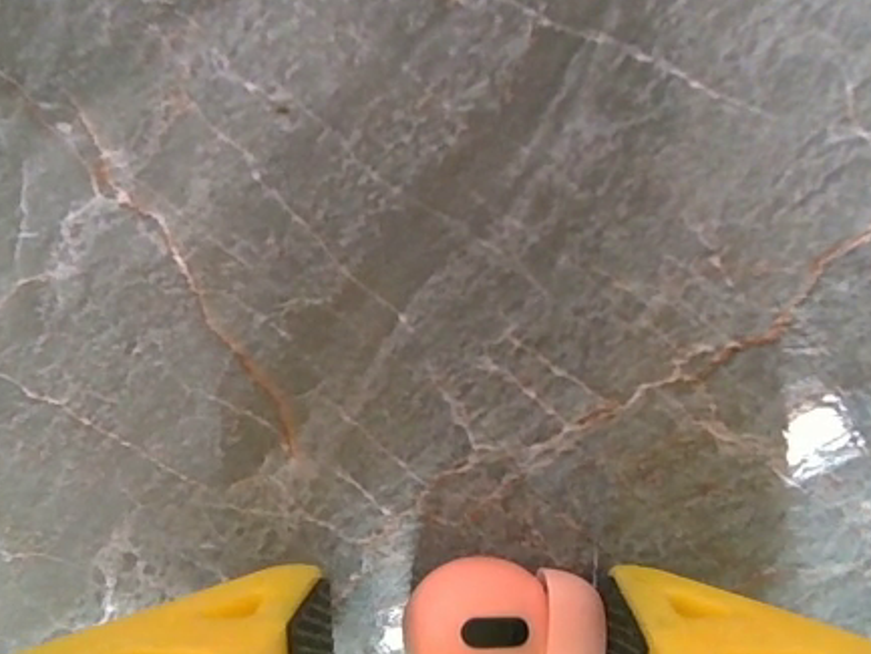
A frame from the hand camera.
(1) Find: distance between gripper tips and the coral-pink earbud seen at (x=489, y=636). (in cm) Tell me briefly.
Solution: Straight-line range from the fingertips to the coral-pink earbud seen at (x=489, y=636): 1.4 cm.
